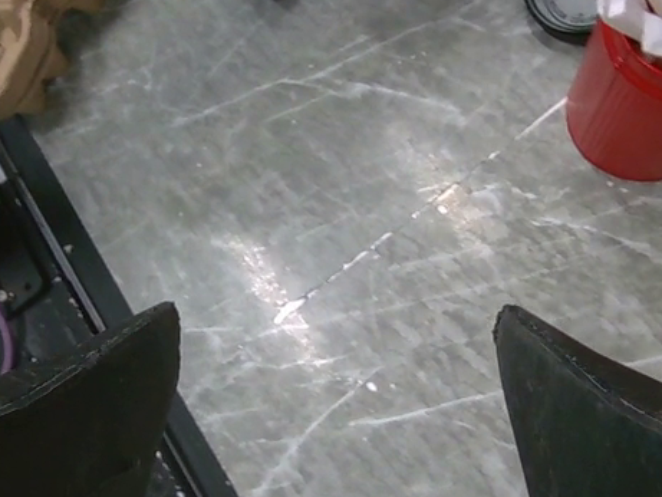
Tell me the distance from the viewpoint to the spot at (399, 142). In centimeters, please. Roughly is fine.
44

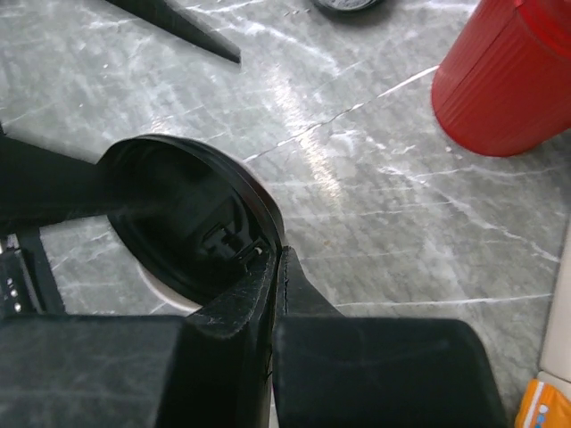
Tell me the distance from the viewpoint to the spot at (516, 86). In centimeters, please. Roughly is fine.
20

